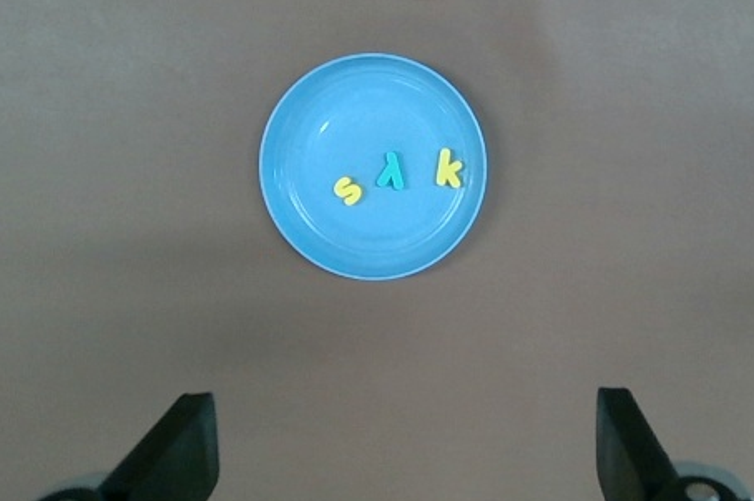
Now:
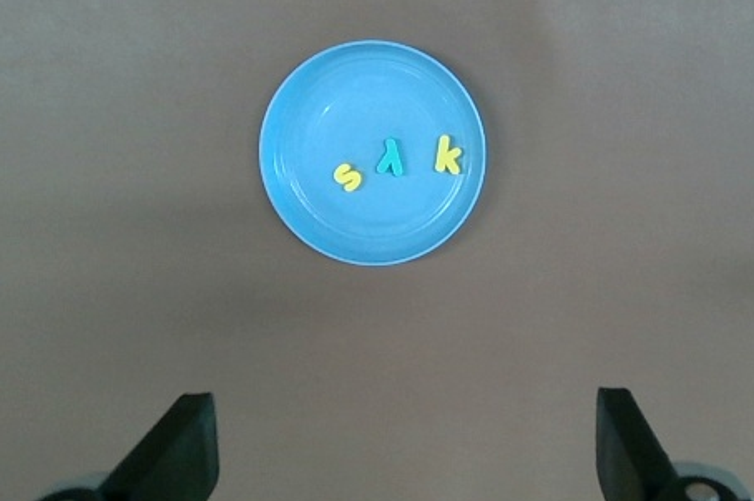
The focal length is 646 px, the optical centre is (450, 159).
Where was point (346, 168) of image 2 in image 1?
[346, 181]
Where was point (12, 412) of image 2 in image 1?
[4, 431]
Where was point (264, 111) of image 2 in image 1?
[265, 125]
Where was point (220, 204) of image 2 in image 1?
[219, 218]
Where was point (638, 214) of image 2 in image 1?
[640, 228]
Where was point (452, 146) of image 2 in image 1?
[453, 160]
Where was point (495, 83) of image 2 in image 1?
[496, 97]
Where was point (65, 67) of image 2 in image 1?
[67, 80]
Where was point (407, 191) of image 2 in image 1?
[408, 205]
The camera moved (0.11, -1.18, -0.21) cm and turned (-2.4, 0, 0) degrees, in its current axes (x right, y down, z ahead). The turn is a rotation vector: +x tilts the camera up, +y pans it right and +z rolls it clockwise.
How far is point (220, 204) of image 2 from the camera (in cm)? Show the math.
In image 1: (219, 218)
Lens distortion: small
With the camera's turn undone = (219, 218) rotated by (2.4, 0, 0) degrees = (220, 191)
Parallax in y = 191 - 204 = -13 px
Pixels from centre = 191 - 159 = 32 px
Depth = (focal length * move down - pixels from centre * move ahead) / parallax = (646 * (-1.18) - 32 * (-0.21)) / (-13) = (-762.28 - (-6.72)) / (-13) = -755.56 / (-13) = 58.1 cm
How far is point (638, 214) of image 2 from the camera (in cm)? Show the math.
In image 1: (640, 228)
Lens distortion: small
With the camera's turn undone = (640, 228) rotated by (2.4, 0, 0) degrees = (639, 201)
Parallax in y = 201 - 214 = -13 px
Pixels from centre = 201 - 159 = 42 px
Depth = (focal length * move down - pixels from centre * move ahead) / parallax = (646 * (-1.18) - 42 * (-0.21)) / (-13) = (-762.28 - (-8.82)) / (-13) = -753.46 / (-13) = 58.0 cm
